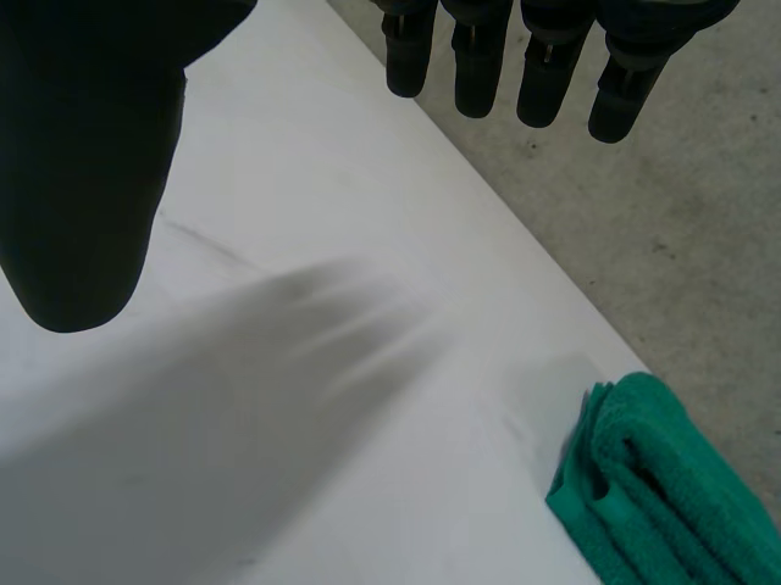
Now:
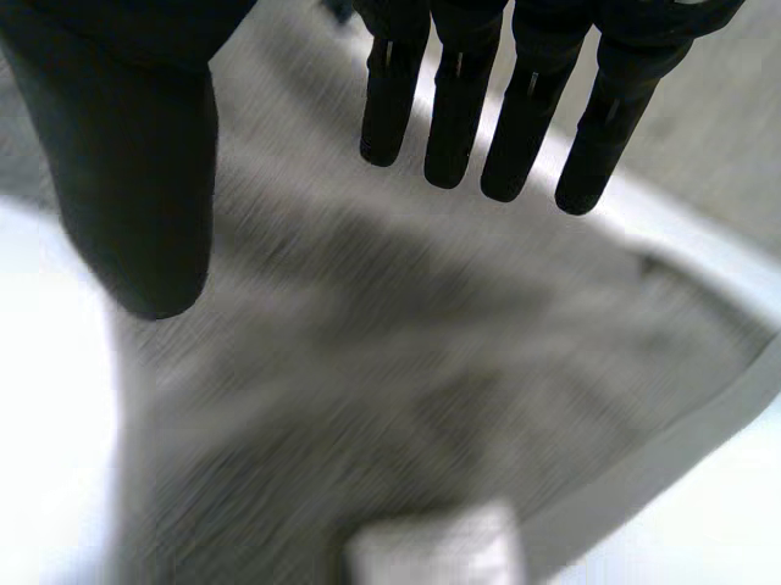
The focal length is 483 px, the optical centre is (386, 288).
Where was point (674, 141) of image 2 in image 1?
[535, 167]
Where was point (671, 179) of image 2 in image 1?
[525, 201]
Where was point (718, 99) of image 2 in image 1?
[578, 138]
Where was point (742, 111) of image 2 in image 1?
[594, 155]
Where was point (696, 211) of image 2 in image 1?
[538, 237]
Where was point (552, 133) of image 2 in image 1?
[434, 127]
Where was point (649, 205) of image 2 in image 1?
[494, 216]
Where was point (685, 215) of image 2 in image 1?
[526, 236]
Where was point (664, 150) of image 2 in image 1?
[526, 172]
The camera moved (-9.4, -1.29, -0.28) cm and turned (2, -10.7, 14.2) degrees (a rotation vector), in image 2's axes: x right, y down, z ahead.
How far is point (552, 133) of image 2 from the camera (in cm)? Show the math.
Same point in image 1: (434, 127)
Lens distortion: small
Without the rotation = (434, 127) rotated by (-2, 10.7, -14.2) degrees = (485, 123)
Disparity in x = 485 - 552 = -67 px
Pixels from centre = 485 - 386 = 99 px
Depth = (focal length * move right - pixels from centre * move ahead) / disparity = (483 * (-9.4) - 99 * (-0.28)) / (-67) = (-4540.2 - (-27.72)) / (-67) = -4512.48 / (-67) = 67.4 cm
